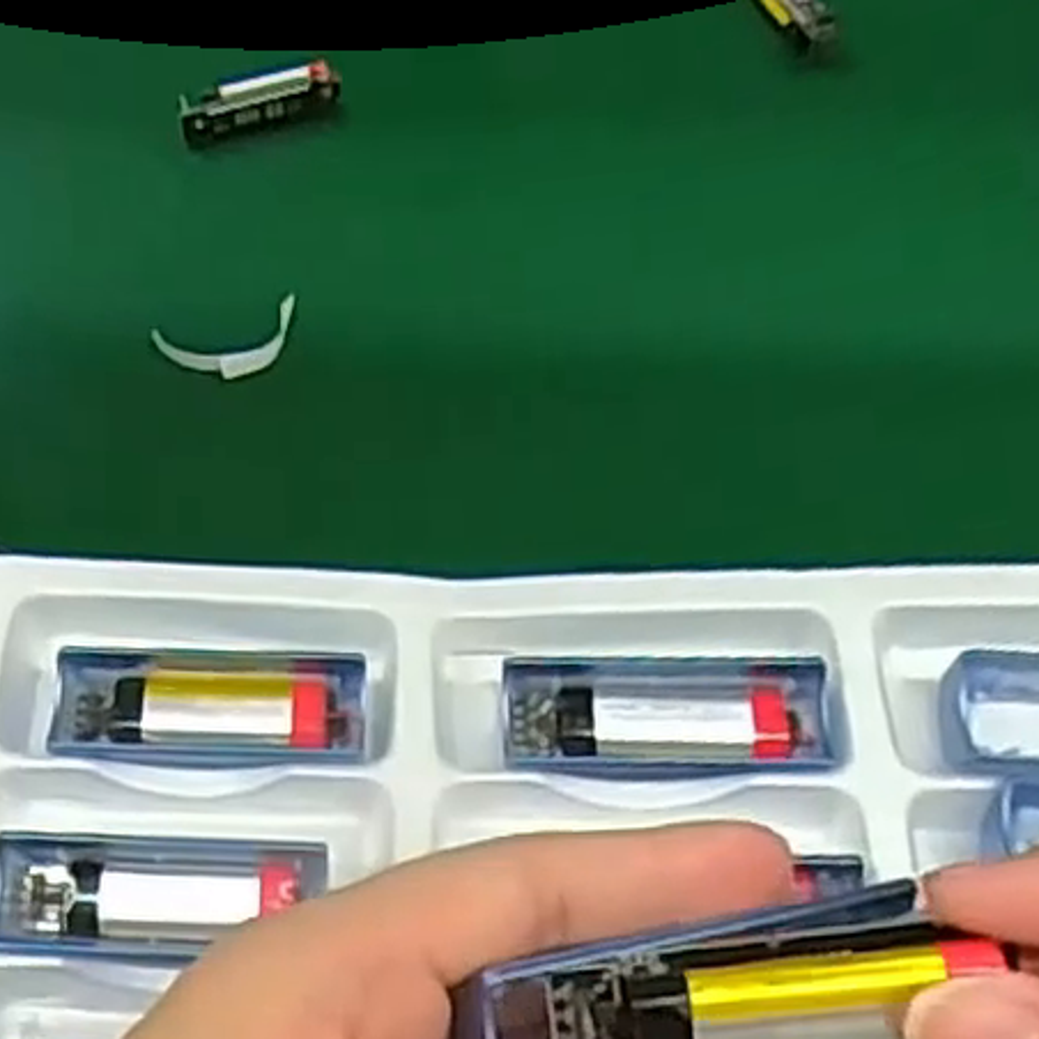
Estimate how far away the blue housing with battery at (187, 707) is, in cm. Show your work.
Endpoints: (54, 707), (363, 714)
True size: about 7.9 cm
Size in pixels = sqrt((363 - 54)^2 + (714 - 707)^2) = 309 px
Focal length: about 1480 px
Distance from the camera = focal length * true size / size in pixels = 1480 * 7.9 / 309 = 37.8 cm
